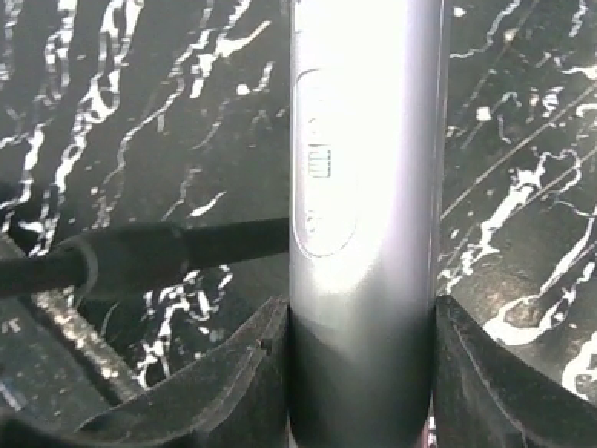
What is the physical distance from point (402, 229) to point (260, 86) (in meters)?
0.229

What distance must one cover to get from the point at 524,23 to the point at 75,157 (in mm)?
294

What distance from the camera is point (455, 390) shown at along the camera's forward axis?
0.101m

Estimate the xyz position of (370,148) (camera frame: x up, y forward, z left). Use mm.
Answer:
(15, 117, -14)

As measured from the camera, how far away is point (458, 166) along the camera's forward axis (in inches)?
10.88

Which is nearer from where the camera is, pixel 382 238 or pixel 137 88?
pixel 382 238

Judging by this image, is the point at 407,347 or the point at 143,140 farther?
the point at 143,140

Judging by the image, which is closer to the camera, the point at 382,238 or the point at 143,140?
the point at 382,238

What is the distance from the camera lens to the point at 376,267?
4.72 inches

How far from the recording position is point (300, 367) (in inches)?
5.13

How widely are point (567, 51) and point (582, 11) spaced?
0.057 ft

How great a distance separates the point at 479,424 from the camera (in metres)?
0.080

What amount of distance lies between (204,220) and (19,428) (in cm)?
32.5

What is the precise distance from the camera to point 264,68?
0.330m

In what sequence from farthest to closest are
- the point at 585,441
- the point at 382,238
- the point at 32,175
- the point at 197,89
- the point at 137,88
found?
the point at 32,175
the point at 137,88
the point at 197,89
the point at 382,238
the point at 585,441

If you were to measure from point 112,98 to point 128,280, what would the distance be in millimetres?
224

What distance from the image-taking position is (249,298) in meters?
0.347

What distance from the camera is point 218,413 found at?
0.254ft

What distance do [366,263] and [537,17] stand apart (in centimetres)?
18.8

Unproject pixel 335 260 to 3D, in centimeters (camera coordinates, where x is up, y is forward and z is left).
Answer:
(-0.7, 12.2, -0.8)

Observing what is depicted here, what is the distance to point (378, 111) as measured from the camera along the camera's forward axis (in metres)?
0.116

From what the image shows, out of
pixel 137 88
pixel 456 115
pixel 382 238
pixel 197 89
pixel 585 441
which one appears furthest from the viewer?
pixel 137 88

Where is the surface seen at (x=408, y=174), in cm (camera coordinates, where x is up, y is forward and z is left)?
(1.0, 11.9, -2.2)
